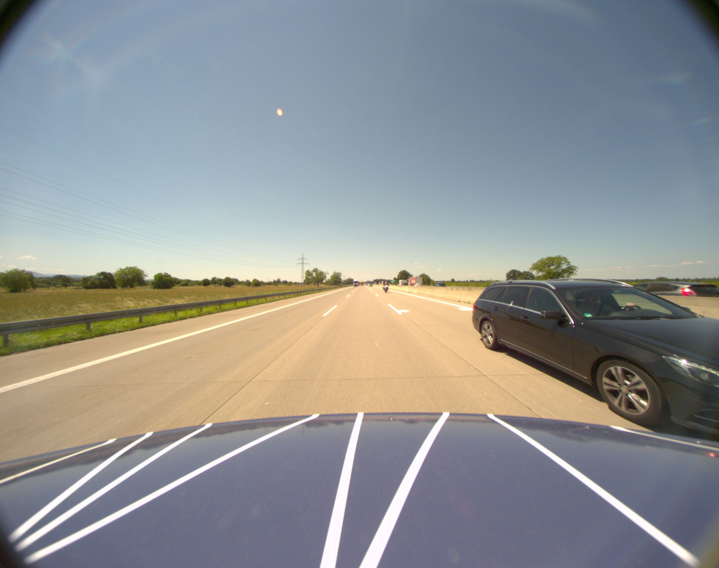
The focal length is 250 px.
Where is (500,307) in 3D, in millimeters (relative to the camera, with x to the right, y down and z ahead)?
(3462, 513, 6270)

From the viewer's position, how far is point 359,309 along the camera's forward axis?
1564cm

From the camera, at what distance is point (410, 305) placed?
17.7m

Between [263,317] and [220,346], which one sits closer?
[220,346]

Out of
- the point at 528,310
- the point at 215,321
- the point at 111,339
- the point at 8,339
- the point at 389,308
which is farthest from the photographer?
the point at 389,308

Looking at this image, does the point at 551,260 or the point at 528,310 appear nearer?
the point at 528,310

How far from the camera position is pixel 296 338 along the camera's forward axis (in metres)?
7.90

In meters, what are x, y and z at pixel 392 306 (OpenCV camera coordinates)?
(2.17, 1.34, 17.44)

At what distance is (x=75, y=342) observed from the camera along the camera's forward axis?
777 cm

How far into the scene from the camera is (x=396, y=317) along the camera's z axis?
469 inches

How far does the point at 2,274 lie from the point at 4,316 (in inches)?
4425

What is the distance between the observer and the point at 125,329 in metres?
9.91

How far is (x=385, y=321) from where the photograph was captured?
10.9 metres

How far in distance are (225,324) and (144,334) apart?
108 inches

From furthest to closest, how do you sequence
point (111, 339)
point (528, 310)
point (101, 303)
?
point (101, 303)
point (111, 339)
point (528, 310)

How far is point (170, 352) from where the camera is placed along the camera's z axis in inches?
262

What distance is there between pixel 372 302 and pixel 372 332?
13.0 metres

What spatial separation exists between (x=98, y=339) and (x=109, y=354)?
294cm

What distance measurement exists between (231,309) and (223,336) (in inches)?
370

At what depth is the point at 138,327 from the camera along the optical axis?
395 inches

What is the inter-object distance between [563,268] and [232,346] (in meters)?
97.8

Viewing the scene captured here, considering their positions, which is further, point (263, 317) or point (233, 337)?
point (263, 317)

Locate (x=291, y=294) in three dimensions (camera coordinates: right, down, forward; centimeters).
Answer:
(-1044, 110, 3816)
